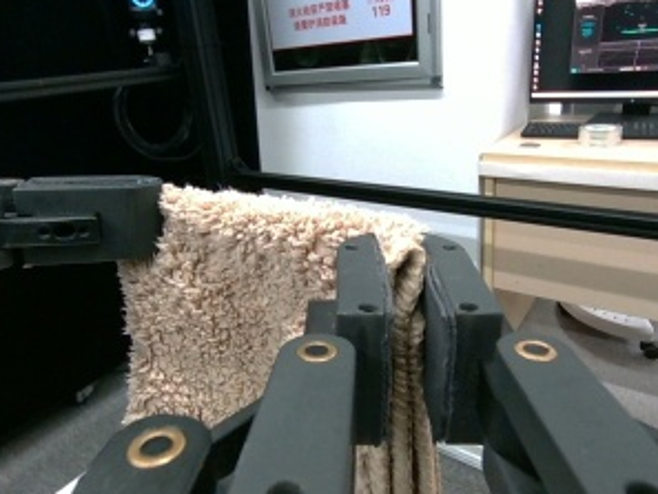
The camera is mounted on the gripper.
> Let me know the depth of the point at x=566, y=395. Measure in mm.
about 59 mm
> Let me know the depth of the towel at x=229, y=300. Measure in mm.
about 166 mm
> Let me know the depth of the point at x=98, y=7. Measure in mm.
about 1260 mm
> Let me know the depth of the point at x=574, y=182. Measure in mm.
about 1119 mm
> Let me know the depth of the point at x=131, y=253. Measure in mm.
about 153 mm
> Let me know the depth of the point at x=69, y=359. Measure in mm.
about 1596 mm
